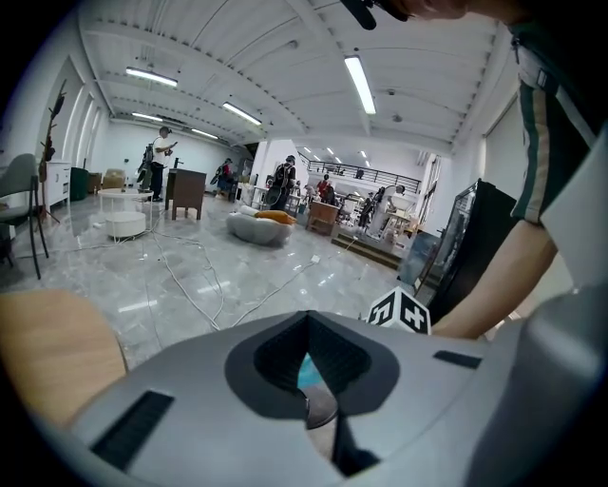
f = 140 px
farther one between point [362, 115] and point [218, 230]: point [362, 115]
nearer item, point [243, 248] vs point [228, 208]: point [243, 248]
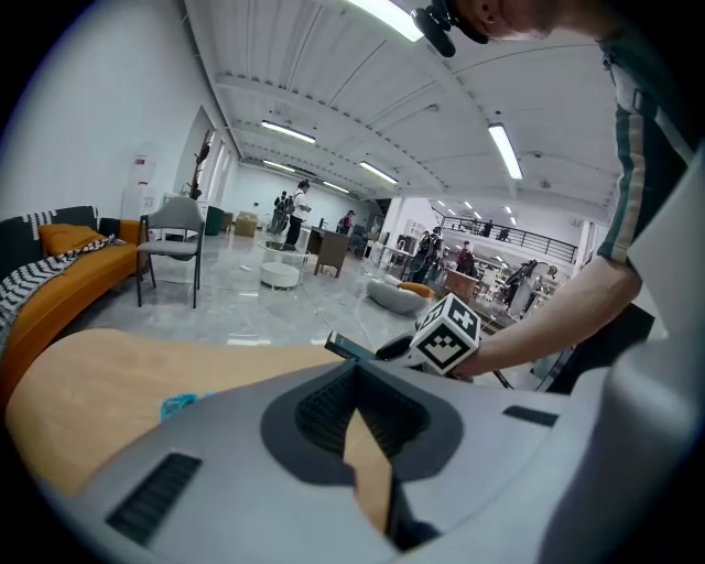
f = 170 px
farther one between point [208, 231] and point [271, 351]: point [208, 231]
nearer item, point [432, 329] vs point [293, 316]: point [432, 329]
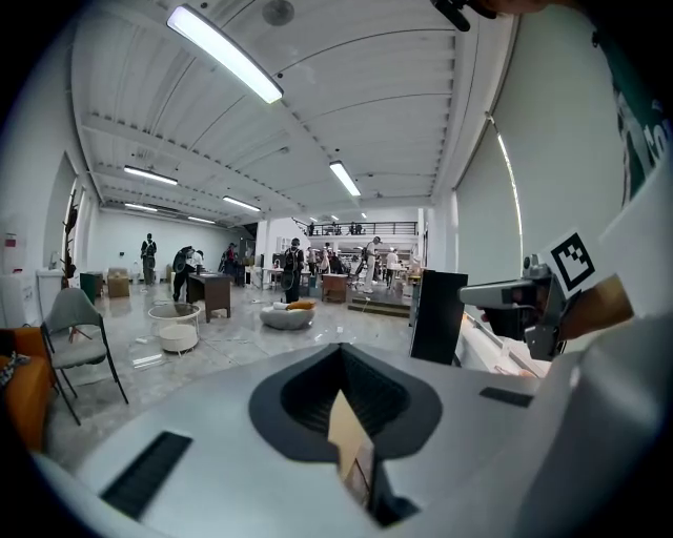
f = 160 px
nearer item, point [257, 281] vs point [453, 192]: point [453, 192]
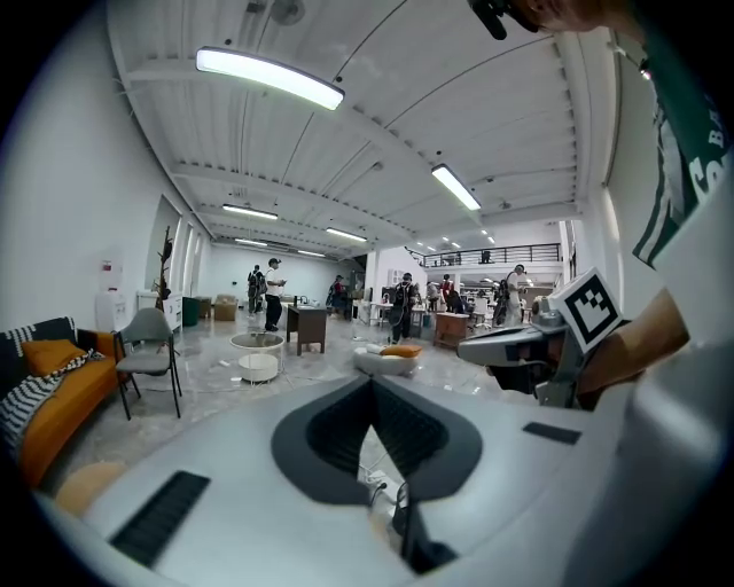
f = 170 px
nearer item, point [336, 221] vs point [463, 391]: point [463, 391]
